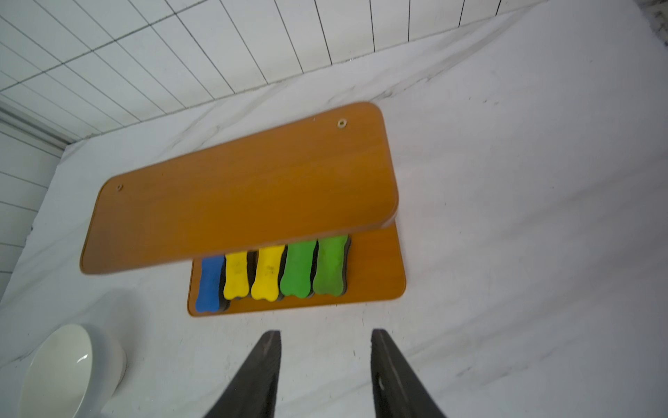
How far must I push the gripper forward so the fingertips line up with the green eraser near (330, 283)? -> Approximately 13.7 centimetres
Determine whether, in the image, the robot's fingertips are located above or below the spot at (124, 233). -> Below
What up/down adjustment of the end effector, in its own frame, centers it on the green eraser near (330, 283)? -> Down by 9.8 centimetres
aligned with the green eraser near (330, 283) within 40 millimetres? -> Nope
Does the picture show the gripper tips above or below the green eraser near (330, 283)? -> Below
